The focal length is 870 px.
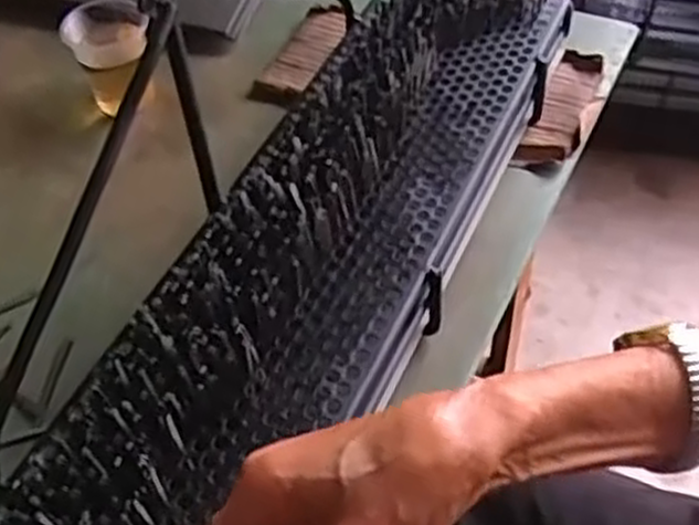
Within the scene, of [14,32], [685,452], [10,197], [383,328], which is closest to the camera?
[685,452]

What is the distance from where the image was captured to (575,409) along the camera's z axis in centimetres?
33.8

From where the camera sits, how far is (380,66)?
61.7 centimetres

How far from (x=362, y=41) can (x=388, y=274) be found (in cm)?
21.3

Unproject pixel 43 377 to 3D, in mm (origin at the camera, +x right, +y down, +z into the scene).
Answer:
(-196, 74, 555)

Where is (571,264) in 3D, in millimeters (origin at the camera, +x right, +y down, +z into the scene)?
(370, 4, 1456)

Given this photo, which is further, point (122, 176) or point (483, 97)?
point (122, 176)

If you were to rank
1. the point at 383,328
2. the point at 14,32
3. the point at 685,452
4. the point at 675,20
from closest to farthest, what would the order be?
the point at 685,452, the point at 383,328, the point at 14,32, the point at 675,20

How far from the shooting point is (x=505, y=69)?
0.65 meters

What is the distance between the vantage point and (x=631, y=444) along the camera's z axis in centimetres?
35.4

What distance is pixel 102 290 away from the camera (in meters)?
0.60

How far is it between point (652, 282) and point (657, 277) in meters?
0.01

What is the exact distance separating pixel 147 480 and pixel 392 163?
0.871 ft

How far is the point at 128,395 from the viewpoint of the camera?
44.2 centimetres

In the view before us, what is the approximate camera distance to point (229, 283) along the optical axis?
19.13 inches

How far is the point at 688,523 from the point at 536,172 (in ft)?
0.90

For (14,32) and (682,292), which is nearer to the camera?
(14,32)

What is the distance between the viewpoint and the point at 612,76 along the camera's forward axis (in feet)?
2.42

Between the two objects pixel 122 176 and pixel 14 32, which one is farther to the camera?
pixel 14 32

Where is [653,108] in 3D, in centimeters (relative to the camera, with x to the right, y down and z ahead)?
(52.0, -26.2, 150.5)

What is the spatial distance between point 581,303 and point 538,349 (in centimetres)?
11.4

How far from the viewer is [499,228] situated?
623 millimetres

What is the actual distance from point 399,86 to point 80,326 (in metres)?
0.27
